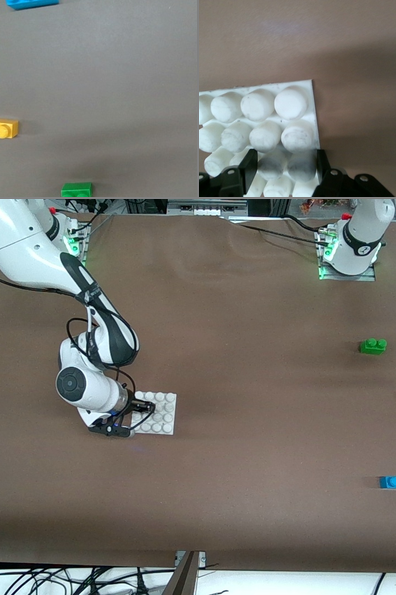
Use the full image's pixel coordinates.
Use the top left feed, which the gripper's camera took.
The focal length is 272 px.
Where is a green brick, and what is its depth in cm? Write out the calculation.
Location: (77, 193)
Endpoints: (61, 194), (91, 194)
Span in the image = 91 - 61 = 30 px
Physical span ≈ 6.6 cm
Depth = focal length × physical span / span in the image = 272 × 6.6 / 30 = 59.8 cm
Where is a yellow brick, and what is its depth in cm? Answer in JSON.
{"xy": [0, 128], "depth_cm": 54.7}
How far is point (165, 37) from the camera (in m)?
0.565
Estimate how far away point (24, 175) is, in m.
0.618
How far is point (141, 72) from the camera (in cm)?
57.7
